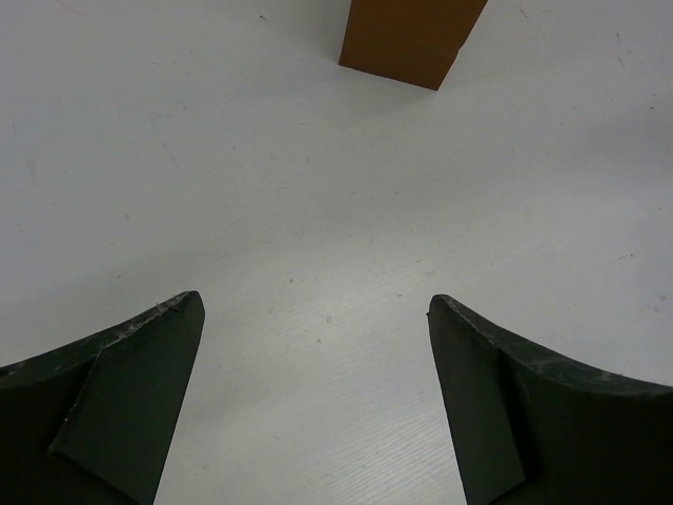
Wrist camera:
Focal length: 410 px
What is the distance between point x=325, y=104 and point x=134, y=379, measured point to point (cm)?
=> 36.8 cm
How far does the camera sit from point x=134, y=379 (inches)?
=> 3.9 in
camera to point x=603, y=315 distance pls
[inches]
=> 15.1 in
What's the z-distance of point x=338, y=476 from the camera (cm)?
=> 30.9 cm
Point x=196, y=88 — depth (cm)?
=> 40.0 cm
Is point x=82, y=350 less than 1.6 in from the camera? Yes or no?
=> no
